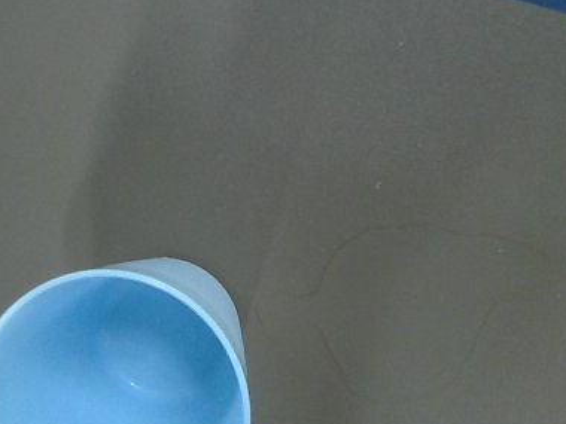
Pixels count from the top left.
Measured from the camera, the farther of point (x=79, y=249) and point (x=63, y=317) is point (x=79, y=249).
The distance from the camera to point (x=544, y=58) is 10.0 inches.
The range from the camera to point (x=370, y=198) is 10.3 inches.
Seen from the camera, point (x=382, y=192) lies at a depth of 10.3 inches.
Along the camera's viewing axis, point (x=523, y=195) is 10.2 inches out.
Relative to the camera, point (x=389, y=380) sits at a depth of 10.6 inches.
